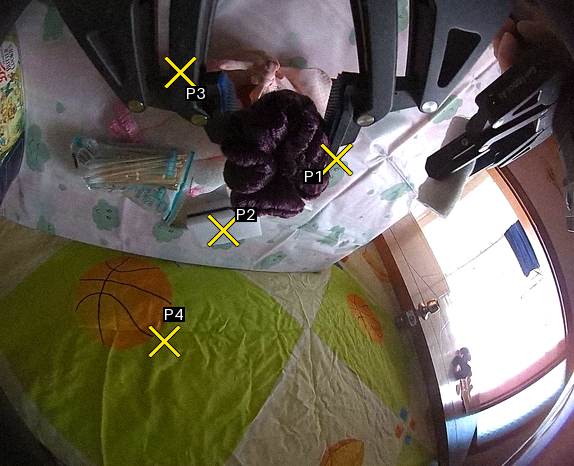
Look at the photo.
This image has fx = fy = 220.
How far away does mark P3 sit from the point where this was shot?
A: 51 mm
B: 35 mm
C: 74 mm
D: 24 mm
A
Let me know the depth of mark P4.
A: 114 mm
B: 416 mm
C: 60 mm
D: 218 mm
D
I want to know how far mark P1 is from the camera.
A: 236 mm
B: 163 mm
A
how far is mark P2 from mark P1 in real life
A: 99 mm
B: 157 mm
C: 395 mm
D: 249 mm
B
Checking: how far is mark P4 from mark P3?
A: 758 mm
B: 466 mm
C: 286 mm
C
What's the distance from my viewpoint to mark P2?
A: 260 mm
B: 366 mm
A
